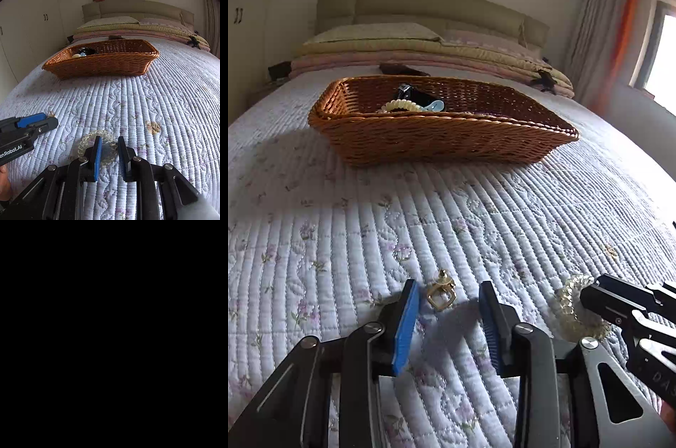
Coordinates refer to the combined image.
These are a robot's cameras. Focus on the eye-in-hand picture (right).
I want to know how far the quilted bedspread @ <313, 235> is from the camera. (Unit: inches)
Somewhere near 5.3 in.
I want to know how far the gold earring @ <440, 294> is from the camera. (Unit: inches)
Somewhere near 4.9 in.
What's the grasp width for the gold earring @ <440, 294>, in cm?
About 1.7 cm.
